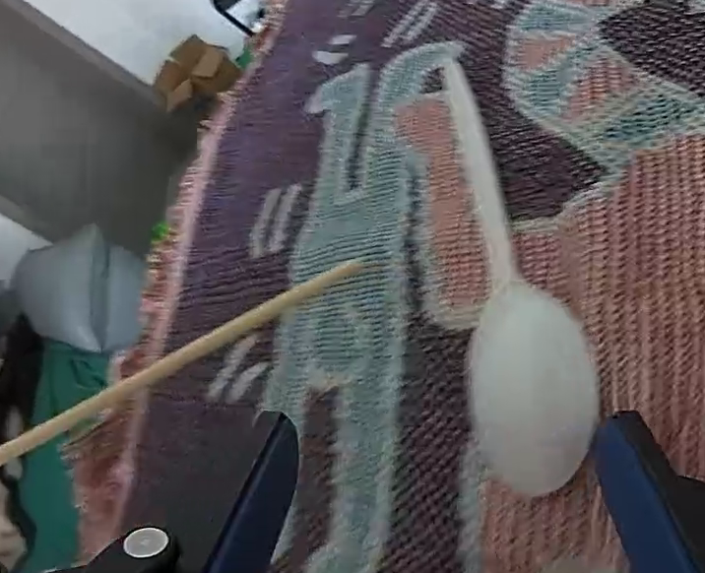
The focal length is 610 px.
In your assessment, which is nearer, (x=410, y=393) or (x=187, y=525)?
(x=187, y=525)

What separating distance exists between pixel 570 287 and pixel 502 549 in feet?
0.217

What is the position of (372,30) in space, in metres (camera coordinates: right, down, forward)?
(0.007, -0.129, 0.287)

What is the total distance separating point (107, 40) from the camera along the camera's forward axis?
97.96 inches

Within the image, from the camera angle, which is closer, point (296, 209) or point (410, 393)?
point (410, 393)

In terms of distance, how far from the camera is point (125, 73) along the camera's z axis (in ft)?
8.192

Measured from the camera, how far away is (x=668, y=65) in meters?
0.148

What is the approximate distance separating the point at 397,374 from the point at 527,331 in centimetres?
4.6

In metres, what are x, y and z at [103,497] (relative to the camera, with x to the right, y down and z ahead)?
(-0.134, 0.110, 0.288)

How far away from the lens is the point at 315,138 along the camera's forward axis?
0.276 m

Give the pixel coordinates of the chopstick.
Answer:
[137,380]

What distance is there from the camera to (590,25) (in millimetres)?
175

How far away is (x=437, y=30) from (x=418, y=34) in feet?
0.037

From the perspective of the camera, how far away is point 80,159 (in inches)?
93.07

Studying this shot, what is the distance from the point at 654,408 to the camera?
0.380 ft

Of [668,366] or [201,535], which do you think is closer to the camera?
[201,535]

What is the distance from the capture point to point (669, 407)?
0.113 m

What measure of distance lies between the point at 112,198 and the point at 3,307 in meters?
0.830
